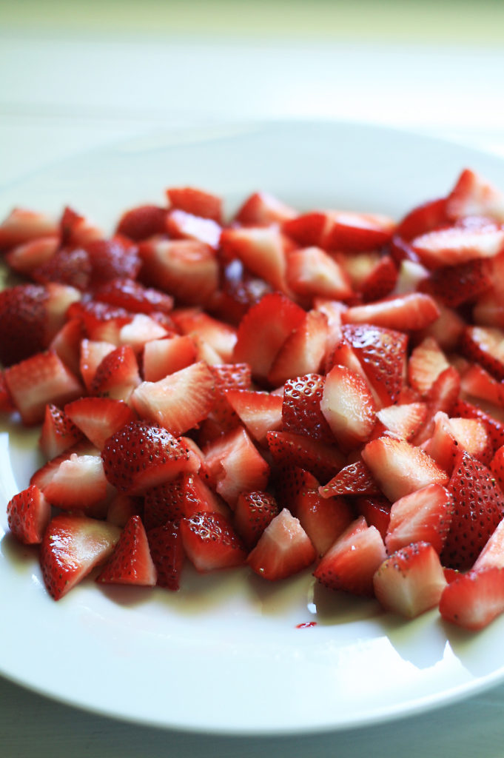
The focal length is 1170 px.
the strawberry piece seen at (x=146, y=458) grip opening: 2cm.
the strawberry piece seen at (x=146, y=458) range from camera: 32cm.
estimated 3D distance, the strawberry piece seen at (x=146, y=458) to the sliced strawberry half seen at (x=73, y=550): 3cm.
